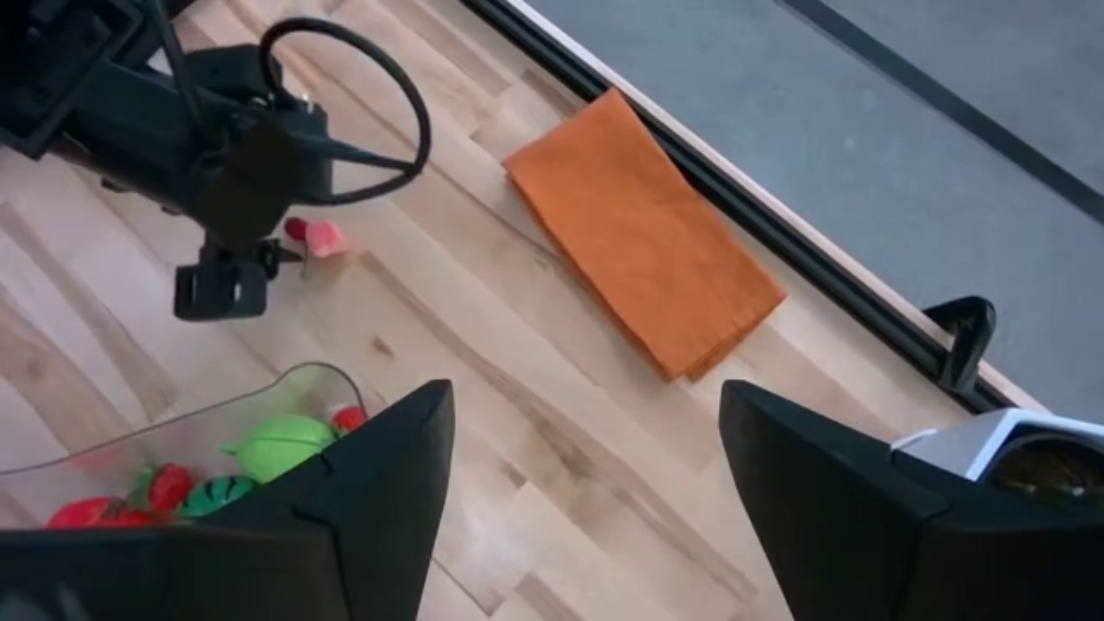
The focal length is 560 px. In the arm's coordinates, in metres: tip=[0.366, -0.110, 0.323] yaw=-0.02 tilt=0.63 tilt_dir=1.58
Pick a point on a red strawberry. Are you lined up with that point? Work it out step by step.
Red strawberry: pixel (75, 511)
Going straight down, the gripper lands at: (574, 452)
Offset right in the image ≈ -0.332 m
Offset up in the image ≈ -0.042 m
Image right, in the arm's axes = (cos(yaw), sin(yaw)) = (cos(-0.02), sin(-0.02)) = (1.000, -0.020)
Image up, in the arm's axes = (-sin(yaw), cos(yaw)) = (0.020, 1.000)
Move = offset right × image right + offset up × image up = -0.332 × (1.000, -0.020) + (-0.042) × (0.020, 1.000) = (-0.333, -0.035) m
Goal = tip + move = (0.366, -0.110) + (-0.333, -0.035) = (0.033, -0.145) m
Distance to move = √((-0.333)² + (-0.035)²) = 0.335 m
Lined up (within 0.02 m)? 0.335 ≥ 0.02, so no
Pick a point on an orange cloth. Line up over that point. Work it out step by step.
Orange cloth: pixel (687, 292)
Going straight down, the gripper lands at: (574, 452)
Offset right in the image ≈ 0.091 m
Offset up in the image ≈ 0.125 m
Image right, in the arm's axes = (cos(yaw), sin(yaw)) = (cos(-0.02), sin(-0.02)) = (1.000, -0.020)
Image up, in the arm's axes = (-sin(yaw), cos(yaw)) = (0.020, 1.000)
Move = offset right × image right + offset up × image up = 0.091 × (1.000, -0.020) + 0.125 × (0.020, 1.000) = (0.093, 0.123) m
Goal = tip + move = (0.366, -0.110) + (0.093, 0.123) = (0.459, 0.013) m
Distance to move = √(0.093² + 0.123²) = 0.154 m
Lined up to begin with (within 0.02 m)? 0.154 ≥ 0.02, so no
